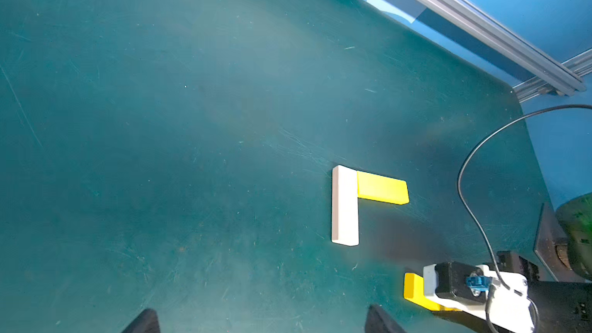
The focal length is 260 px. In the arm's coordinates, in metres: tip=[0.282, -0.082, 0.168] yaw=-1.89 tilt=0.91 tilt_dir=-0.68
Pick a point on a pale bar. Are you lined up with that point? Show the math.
Pale bar: pixel (344, 207)
Going straight down, the gripper lands at: (189, 275)
Error right in the image ≈ 0.163 m
Error up in the image ≈ 0.062 m
Image right, in the arm's axes = (cos(yaw), sin(yaw)) = (cos(-1.89), sin(-1.89)) = (-0.314, -0.949)
Image up, in the arm's axes = (-sin(yaw), cos(yaw)) = (0.949, -0.314)
Move = error right · image right + error up · image up = 0.163 · (-0.314, -0.949) + 0.062 · (0.949, -0.314) = (0.008, -0.174) m
Goal = tip + move = (0.282, -0.082) + (0.008, -0.174) = (0.290, -0.256) m
Length of the move = √(0.008² + (-0.174)²) = 0.174 m
Lined up (within 0.02 m)? 0.174 ≥ 0.02, so no
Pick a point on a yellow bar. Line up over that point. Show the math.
Yellow bar: pixel (382, 187)
Going straight down, the gripper lands at: (189, 275)
Error right in the image ≈ 0.228 m
Error up in the image ≈ 0.090 m
Image right, in the arm's axes = (cos(yaw), sin(yaw)) = (cos(-1.89), sin(-1.89)) = (-0.314, -0.949)
Image up, in the arm's axes = (-sin(yaw), cos(yaw)) = (0.949, -0.314)
Move = error right · image right + error up · image up = 0.228 · (-0.314, -0.949) + 0.090 · (0.949, -0.314) = (0.014, -0.245) m
Goal = tip + move = (0.282, -0.082) + (0.014, -0.245) = (0.296, -0.327) m
Length of the move = √(0.014² + (-0.245)²) = 0.245 m
Lined up before the move (within 0.02 m)? 0.245 ≥ 0.02, so no
